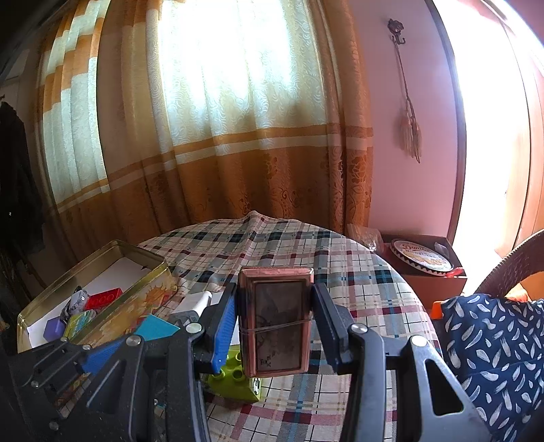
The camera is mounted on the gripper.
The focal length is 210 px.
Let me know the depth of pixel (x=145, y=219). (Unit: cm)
71.1 centimetres or so.
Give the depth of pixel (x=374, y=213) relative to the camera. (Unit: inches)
Looks like 28.6 inches.
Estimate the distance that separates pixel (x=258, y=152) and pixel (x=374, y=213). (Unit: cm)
They're about 47.7 centimetres apart.
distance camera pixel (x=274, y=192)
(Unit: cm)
Close to 62.4 centimetres.
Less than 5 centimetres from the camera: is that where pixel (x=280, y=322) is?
nope
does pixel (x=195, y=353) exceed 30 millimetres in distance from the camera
yep
